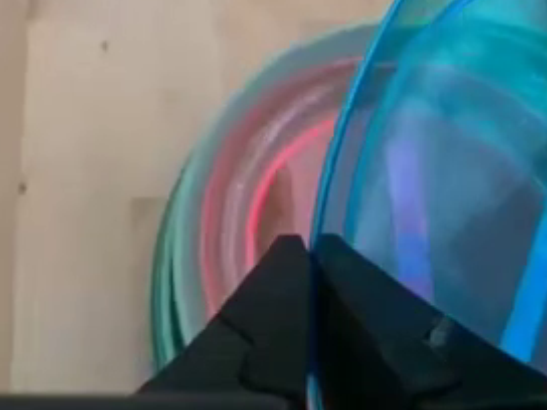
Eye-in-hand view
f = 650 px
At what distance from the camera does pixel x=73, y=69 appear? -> Maybe 30.0 centimeters.
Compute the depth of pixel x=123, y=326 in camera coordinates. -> Around 25.4 centimeters.
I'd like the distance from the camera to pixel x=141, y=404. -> Looks like 3.6 centimeters.
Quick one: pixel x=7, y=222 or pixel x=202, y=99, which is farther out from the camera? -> Farther: pixel x=202, y=99
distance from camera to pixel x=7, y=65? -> Roughly 29.3 centimeters from the viewpoint.
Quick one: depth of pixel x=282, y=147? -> 24.1 centimeters.
